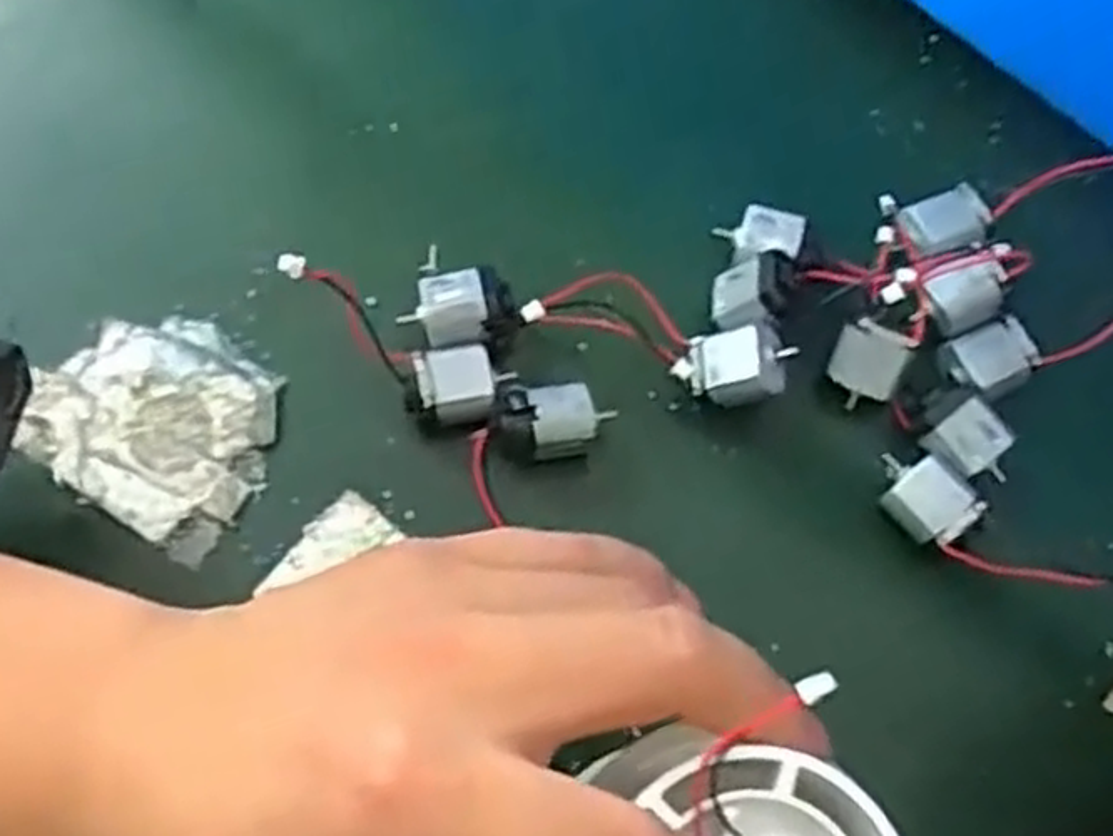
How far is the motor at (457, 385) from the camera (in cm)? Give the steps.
Endpoints: (414, 376), (516, 376)
Physical span ≈ 2.6 cm
Span in the image = 516 - 414 = 102 px
Focal length ≈ 1170 px
Depth = focal length · physical span / span in the image = 1170 · 2.6 / 102 = 29.8 cm
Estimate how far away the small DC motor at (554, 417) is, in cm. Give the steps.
Endpoints: (493, 419), (615, 416)
Physical span ≈ 3.2 cm
Span in the image = √((615 - 493)² + (419 - 416)²) = 122 px
Depth = focal length · physical span / span in the image = 1170 · 3.2 / 122 = 30.7 cm
